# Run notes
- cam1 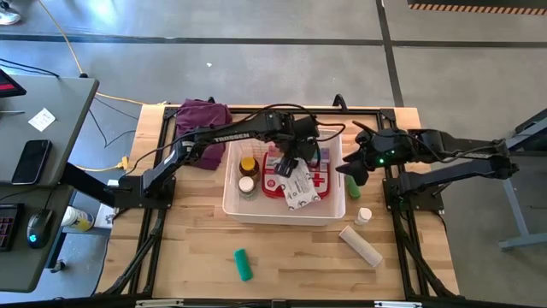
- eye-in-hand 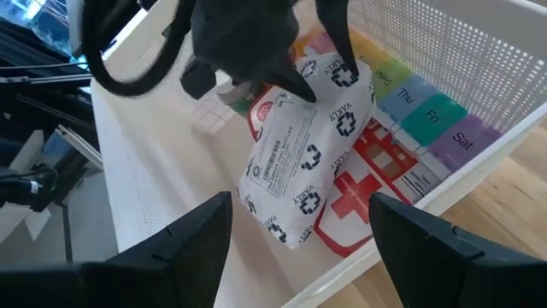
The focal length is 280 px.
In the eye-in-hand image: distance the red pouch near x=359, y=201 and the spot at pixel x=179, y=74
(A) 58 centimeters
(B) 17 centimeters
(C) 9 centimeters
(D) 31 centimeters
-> D
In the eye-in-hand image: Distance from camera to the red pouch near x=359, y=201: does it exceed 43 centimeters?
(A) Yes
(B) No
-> B
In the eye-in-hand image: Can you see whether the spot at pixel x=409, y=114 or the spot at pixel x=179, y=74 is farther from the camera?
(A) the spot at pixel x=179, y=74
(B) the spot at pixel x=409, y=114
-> A
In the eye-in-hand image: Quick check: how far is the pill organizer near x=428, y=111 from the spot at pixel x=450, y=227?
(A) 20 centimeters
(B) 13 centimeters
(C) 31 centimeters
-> A
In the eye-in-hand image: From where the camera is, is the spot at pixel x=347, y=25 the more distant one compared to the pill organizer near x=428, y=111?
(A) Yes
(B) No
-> B
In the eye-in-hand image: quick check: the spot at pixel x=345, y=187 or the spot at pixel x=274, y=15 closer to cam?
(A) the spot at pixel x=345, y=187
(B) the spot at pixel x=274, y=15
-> B
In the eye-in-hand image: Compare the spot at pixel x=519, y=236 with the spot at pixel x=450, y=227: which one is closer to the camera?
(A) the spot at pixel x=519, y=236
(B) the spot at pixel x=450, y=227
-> B
